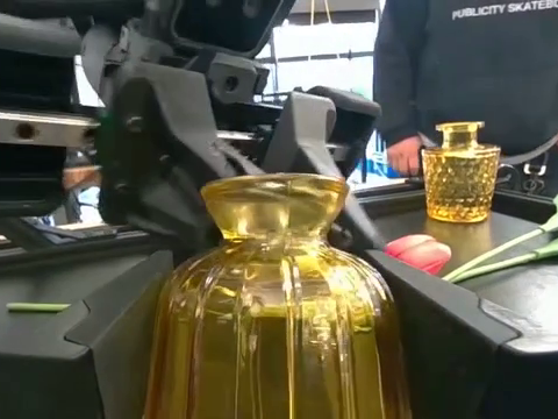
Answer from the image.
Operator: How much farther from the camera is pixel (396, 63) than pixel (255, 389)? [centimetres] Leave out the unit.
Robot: 78.1
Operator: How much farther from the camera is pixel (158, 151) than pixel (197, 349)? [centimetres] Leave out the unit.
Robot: 5.7
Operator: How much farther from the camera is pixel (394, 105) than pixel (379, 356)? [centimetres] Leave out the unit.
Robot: 79.1
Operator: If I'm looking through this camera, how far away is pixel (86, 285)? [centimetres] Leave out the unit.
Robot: 32.3
